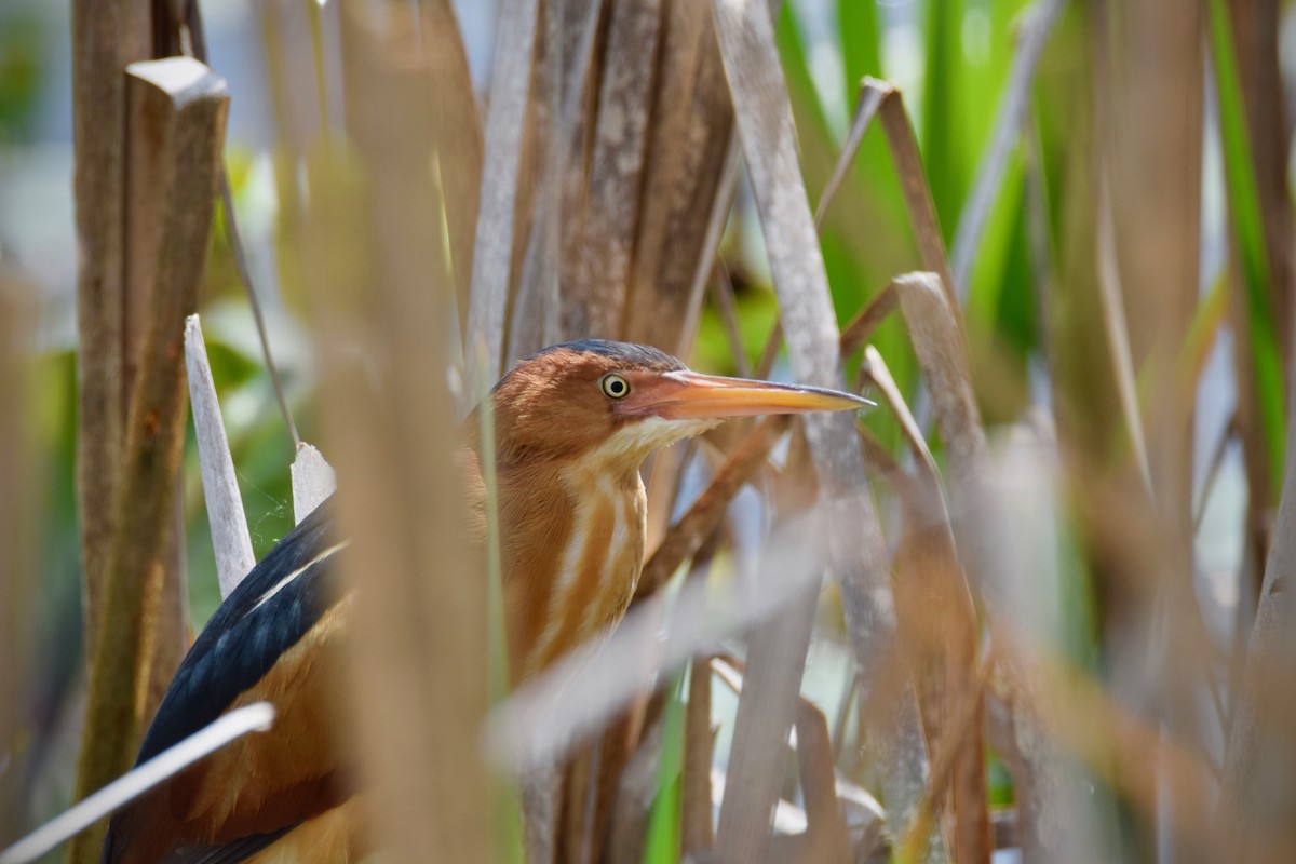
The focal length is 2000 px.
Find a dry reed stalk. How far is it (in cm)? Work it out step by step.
Location: (132, 358)
Endpoints: (127, 67), (153, 710)
Size in the image = √((153 − 127)² + (710 − 67)²) = 644 px
Physical size ≈ 14.3 cm
Distance from the camera = focal length × physical size ÷ size in the image = 2000 × 14.3 ÷ 644 = 44.4 cm
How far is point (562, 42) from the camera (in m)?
0.45
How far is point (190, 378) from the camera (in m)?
0.43
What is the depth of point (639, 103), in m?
0.44
